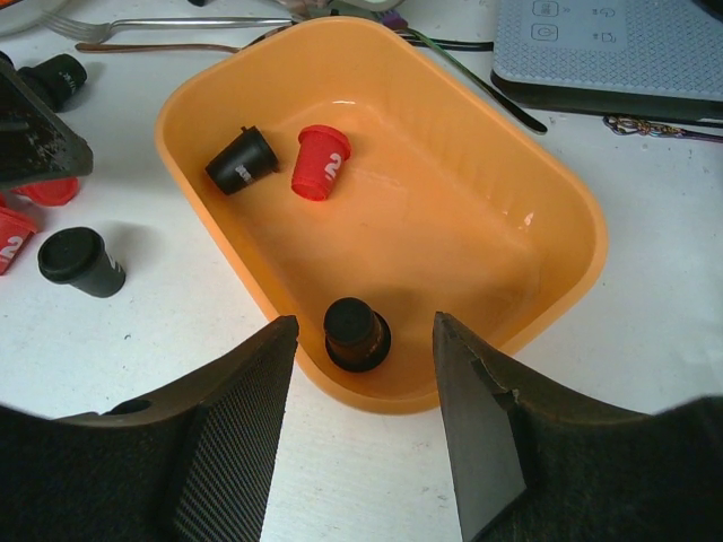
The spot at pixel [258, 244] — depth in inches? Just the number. 11.3
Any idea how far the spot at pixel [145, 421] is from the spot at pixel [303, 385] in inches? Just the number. 7.5
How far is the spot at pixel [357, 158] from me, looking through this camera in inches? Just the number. 12.4
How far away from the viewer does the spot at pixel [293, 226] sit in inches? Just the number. 11.5
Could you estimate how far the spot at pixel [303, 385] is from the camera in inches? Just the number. 9.8
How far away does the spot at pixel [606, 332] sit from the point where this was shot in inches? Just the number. 9.9
